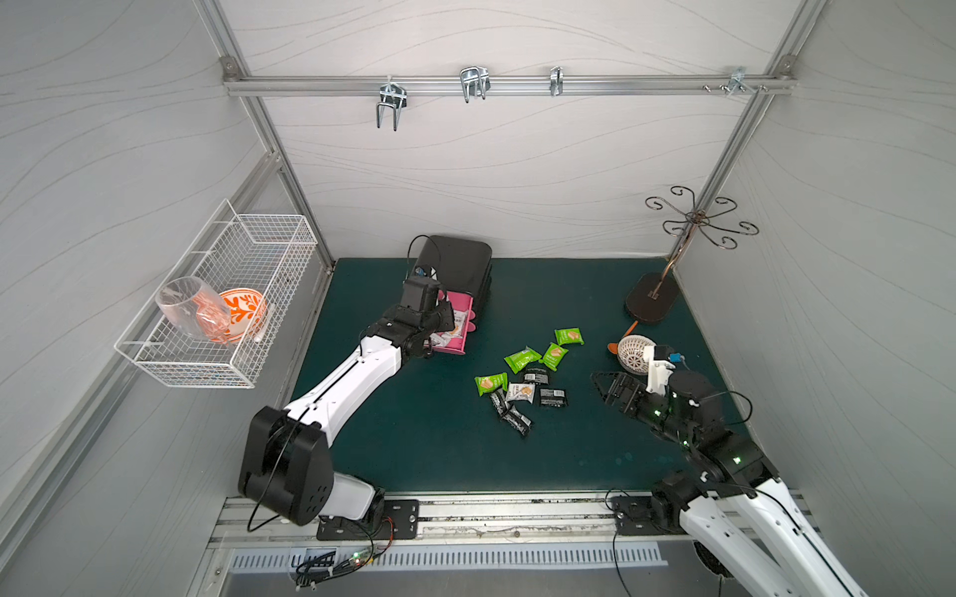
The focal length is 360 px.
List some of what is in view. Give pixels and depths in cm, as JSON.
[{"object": "black cookie packet", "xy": [553, 397], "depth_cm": 91.4}, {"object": "orange spoon", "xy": [612, 348], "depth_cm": 100.5}, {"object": "black mug tree stand", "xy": [653, 298], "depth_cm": 112.3}, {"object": "green cookie packet", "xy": [565, 336], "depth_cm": 103.6}]
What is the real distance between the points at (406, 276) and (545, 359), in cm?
49.7
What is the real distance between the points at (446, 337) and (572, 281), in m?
0.47
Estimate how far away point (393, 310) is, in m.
0.66
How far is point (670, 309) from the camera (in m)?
1.09
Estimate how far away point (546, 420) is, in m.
0.90
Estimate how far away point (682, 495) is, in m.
0.65
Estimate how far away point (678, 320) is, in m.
1.09
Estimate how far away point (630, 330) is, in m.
1.06
